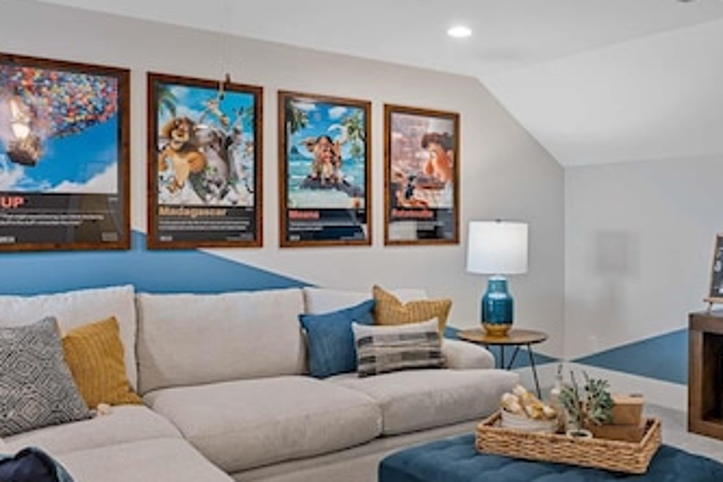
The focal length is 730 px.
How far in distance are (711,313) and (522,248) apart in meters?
1.28

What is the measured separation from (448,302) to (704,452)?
1697mm

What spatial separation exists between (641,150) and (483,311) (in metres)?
1.66

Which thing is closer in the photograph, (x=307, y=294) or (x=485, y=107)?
(x=307, y=294)

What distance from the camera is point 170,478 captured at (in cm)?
244

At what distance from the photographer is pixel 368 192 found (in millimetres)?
4908

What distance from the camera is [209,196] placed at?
4378mm

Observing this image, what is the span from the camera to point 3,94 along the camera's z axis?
3.86 m

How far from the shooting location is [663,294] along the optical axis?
4.95m

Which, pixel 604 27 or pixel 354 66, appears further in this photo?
pixel 354 66

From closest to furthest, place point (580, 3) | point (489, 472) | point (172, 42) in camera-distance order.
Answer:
point (489, 472) < point (580, 3) < point (172, 42)

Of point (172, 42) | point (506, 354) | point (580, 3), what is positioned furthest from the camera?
point (506, 354)

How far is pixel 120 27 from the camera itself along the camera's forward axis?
13.6 feet

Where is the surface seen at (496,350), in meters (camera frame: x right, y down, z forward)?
(1.00, 0.81, 5.27)

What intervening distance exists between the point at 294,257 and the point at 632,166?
255cm

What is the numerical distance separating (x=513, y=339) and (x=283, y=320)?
1.48m

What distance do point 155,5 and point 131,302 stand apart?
152cm

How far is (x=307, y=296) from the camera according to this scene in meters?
4.31

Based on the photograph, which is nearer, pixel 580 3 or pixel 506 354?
pixel 580 3

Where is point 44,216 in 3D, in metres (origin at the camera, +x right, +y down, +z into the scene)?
(-1.59, -0.12, 3.97)

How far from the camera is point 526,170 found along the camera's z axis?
220 inches

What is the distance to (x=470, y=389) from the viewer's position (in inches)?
147

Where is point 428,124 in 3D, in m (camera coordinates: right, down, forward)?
(0.49, -0.81, 5.14)
